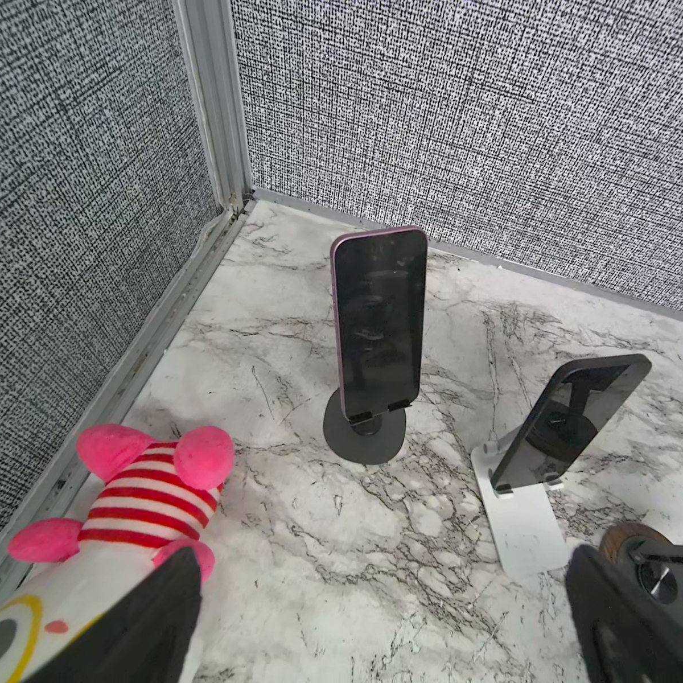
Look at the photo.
Moving the pink-and-white plush toy away from the photo's centre by pulling: which side is the puller on, right or left?
A) left
B) right
Answer: A) left
If the wrist camera rolled 180 degrees about its lens axis, on which side of the black phone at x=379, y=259 would the pink-and-white plush toy appear, left or right?
A) left
B) right
Answer: B) right
